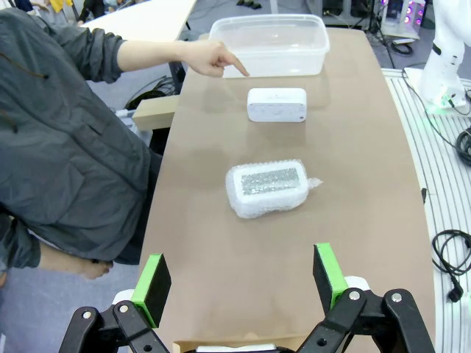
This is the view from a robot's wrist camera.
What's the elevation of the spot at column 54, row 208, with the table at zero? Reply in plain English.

The spot at column 54, row 208 is 0.123 m above the table.

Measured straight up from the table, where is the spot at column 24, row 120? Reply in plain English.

Measured up from the table, the spot at column 24, row 120 is at 0.274 m.

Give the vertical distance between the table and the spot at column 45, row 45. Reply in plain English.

The spot at column 45, row 45 is 0.341 m above the table.

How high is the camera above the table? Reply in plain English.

The lens's height over the table is 0.498 m.

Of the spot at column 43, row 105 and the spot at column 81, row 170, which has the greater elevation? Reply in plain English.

The one that's higher is the spot at column 43, row 105.

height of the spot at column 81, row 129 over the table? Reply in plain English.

Measured up from the table, the spot at column 81, row 129 is at 0.160 m.

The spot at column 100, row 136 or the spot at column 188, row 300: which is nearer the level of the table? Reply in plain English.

The one that's lower is the spot at column 188, row 300.

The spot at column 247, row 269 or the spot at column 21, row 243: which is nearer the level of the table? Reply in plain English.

The one that's lower is the spot at column 247, row 269.

